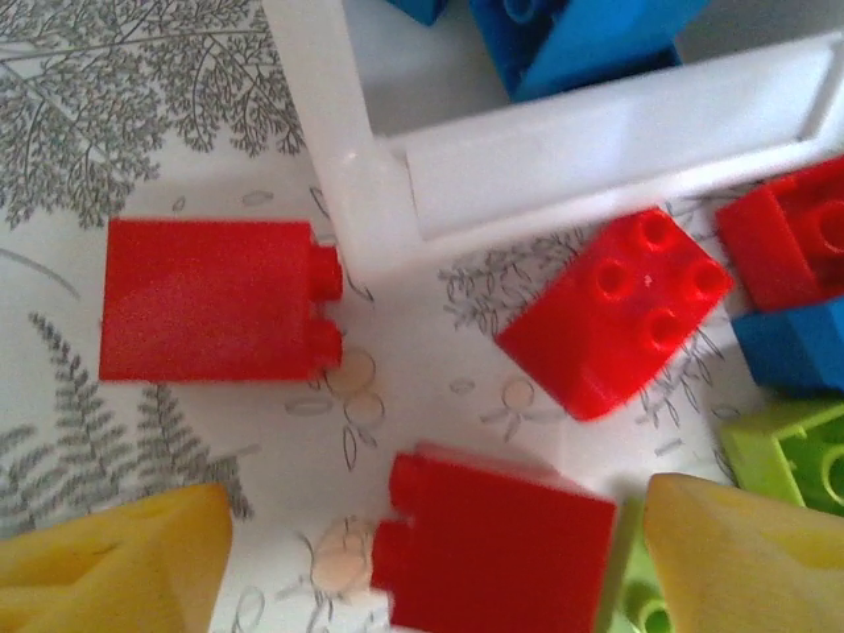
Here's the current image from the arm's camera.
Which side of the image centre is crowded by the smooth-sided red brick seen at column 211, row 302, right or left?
left
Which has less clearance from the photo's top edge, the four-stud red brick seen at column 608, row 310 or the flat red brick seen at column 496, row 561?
the four-stud red brick
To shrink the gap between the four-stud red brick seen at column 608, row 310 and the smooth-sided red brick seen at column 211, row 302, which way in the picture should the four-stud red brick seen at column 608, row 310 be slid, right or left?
left
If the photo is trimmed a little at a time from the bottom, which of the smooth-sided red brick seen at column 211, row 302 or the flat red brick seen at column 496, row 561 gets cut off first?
the flat red brick
